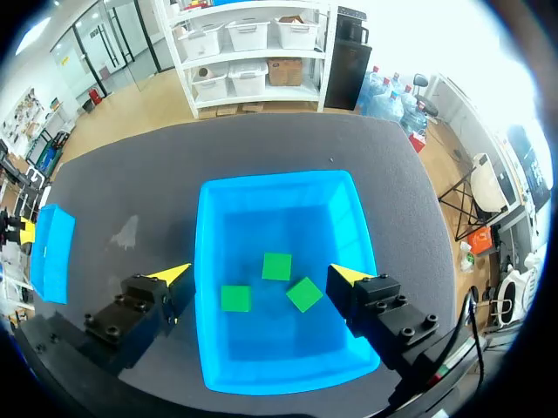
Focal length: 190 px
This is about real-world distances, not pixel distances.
The vector from the spot at pixel (250, 321) to the spot at pixel (226, 71) has a length of 154.1cm.
The depth of the spot at pixel (262, 107) is 142.0cm.
The distance from the camera to the spot at pixel (268, 100) comes out to 133.2cm.
Comparing the spot at pixel (268, 280) with the spot at pixel (226, 71), the object at greater depth is the spot at pixel (226, 71).
Of the spot at pixel (314, 312) and the spot at pixel (140, 173), the one nearer the lens is the spot at pixel (314, 312).
In this image, the depth of the spot at pixel (250, 321) is roughly 19.0cm.
distance from the spot at pixel (262, 107) to the spot at pixel (140, 173) is roughly 136.3cm
